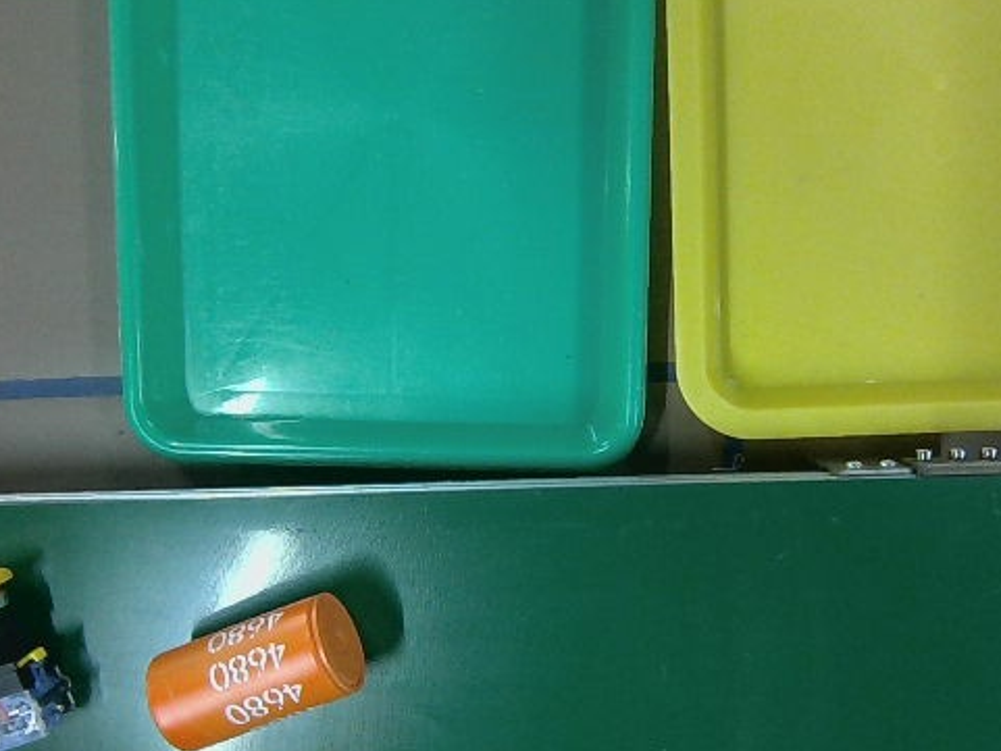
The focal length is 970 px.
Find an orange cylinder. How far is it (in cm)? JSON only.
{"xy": [294, 658], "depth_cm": 40.7}
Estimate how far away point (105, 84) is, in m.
0.472
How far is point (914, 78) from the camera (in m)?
0.463
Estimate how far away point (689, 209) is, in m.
0.448
